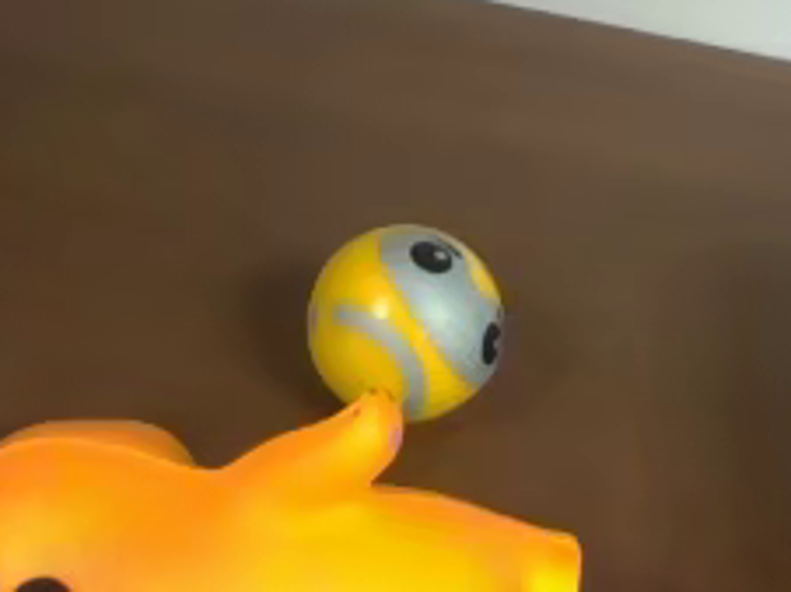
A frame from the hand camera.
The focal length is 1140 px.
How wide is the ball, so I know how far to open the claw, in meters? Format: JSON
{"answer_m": 0.054}

